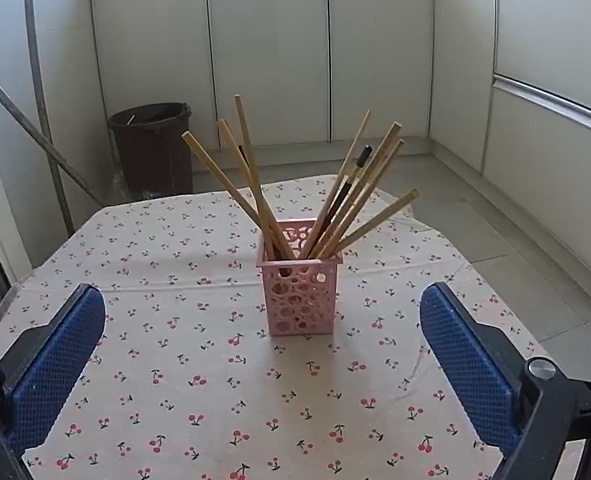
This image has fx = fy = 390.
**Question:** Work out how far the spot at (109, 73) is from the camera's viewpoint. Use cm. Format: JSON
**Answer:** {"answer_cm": 111.7}

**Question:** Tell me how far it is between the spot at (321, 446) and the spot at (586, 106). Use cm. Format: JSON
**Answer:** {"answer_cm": 82.3}

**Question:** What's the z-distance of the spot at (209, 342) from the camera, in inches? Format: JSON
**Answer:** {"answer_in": 15.5}

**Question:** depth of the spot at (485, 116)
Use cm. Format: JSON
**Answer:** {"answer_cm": 103.9}

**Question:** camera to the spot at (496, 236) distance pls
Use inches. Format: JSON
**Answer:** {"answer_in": 39.3}

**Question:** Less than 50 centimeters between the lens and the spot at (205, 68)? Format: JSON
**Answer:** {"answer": false}

